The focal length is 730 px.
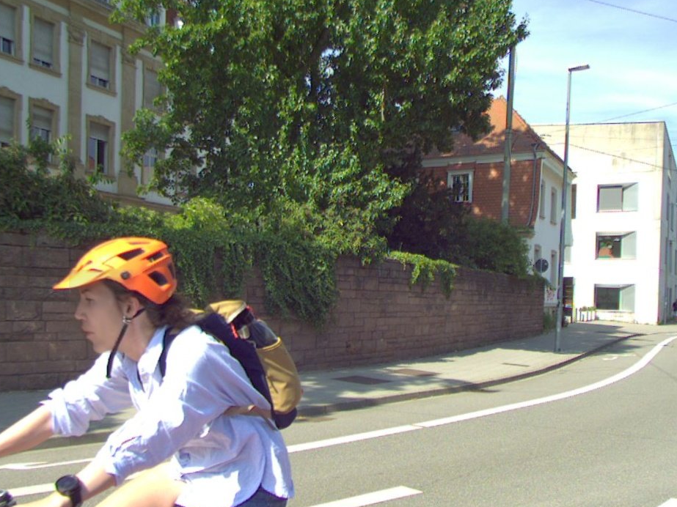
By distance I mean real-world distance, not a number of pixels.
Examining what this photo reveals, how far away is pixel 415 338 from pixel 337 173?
474cm

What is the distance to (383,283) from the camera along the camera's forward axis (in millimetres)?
16796

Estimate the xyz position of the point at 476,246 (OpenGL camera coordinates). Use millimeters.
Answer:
(4928, 218, -26552)

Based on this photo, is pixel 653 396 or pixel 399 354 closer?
pixel 653 396

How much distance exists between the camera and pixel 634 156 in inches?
2074

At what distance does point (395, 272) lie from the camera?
17318 millimetres

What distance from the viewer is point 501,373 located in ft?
51.8

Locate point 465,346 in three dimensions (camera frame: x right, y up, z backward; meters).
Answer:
(3.74, -2.66, -21.59)

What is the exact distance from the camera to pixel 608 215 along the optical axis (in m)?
53.2

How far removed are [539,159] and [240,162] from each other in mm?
17911

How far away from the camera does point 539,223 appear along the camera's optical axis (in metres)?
32.5

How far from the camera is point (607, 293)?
195 feet

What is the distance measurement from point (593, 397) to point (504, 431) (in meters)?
4.36

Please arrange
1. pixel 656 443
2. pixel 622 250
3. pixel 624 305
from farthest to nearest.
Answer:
pixel 622 250
pixel 624 305
pixel 656 443

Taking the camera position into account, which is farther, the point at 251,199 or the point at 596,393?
the point at 251,199

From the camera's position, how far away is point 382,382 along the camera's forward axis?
13155 mm

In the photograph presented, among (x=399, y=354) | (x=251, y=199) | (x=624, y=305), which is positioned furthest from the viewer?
(x=624, y=305)

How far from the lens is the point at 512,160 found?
3077 cm

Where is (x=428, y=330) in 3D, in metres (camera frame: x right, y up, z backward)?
(2.32, -1.93, -18.92)

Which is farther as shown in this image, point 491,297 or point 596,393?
point 491,297

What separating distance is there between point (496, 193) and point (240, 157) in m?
17.3

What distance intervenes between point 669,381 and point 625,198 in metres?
40.3

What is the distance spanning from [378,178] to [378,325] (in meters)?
5.28
